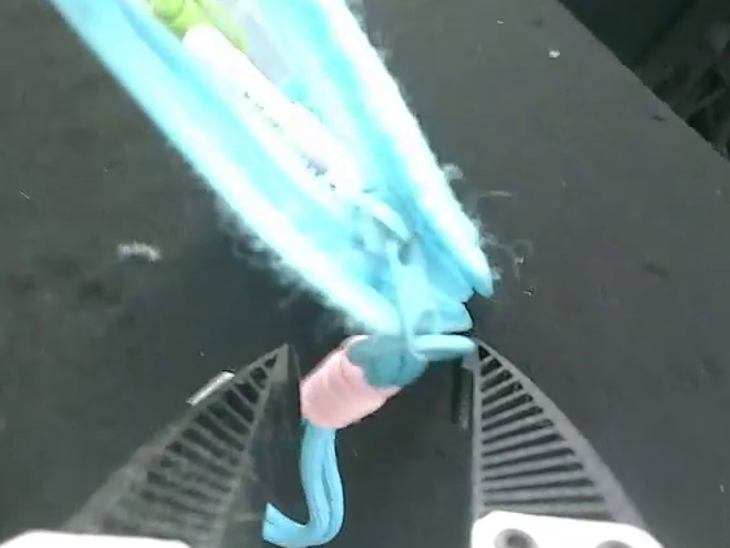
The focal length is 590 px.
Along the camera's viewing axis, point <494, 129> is 13.7 inches out.
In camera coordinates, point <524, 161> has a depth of 13.4 inches.
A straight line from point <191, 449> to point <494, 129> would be 11.6 inches long.
